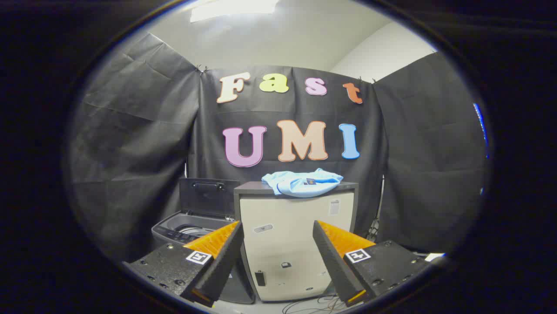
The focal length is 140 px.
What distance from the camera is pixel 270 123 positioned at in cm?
91.3

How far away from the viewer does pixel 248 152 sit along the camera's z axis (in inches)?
36.28

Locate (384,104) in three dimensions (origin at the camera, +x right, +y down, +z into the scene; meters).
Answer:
(0.978, -0.641, 0.980)

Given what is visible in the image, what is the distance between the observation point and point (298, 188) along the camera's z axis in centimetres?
36.3

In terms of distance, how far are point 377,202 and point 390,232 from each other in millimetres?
396

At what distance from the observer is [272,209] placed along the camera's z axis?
14.82 inches

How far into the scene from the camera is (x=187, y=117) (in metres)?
0.77

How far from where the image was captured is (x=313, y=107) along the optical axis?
0.95 meters

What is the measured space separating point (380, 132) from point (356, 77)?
0.86 m

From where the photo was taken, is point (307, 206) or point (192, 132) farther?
point (192, 132)

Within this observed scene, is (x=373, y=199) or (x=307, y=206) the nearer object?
(x=307, y=206)

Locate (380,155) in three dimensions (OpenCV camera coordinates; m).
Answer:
(0.842, -0.071, 1.004)

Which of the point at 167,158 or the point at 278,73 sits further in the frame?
the point at 278,73

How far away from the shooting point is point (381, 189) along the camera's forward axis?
3.418 feet

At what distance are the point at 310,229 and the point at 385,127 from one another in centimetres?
122.6

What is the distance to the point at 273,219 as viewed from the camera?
37.6cm

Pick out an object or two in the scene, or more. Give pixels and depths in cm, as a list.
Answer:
- light blue garment (303,182): 39.0 cm
- grey top-loading washing machine (182,231): 51.1 cm
- cream cabinet (296,235): 38.1 cm

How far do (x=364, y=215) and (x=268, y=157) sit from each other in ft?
3.20
